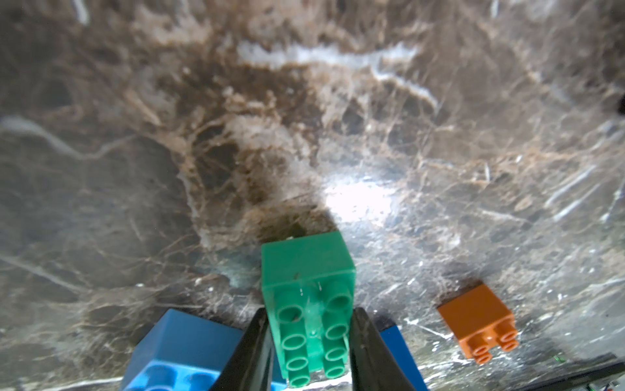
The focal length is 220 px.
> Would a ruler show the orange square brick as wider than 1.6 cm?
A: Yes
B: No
A
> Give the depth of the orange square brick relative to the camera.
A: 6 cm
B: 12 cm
B
